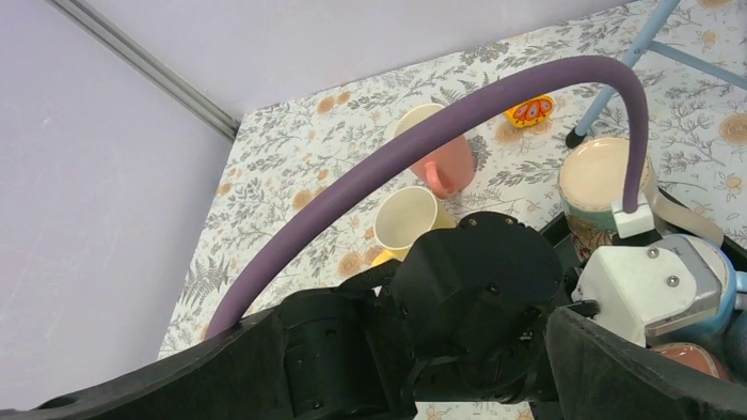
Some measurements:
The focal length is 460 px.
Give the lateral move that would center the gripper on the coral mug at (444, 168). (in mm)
Roughly 34 millimetres to the right for the coral mug at (444, 168).
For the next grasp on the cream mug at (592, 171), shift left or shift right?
Right for the cream mug at (592, 171).
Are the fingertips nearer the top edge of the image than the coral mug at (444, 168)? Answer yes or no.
No.
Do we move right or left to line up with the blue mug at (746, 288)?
Easy: right.
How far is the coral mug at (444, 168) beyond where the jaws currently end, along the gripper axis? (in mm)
363 millimetres forward.
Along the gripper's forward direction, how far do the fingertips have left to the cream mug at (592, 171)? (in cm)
Around 22.4 centimetres to go.
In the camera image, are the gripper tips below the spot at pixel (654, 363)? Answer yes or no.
No.
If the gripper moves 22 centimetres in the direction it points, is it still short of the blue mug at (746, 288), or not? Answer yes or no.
no
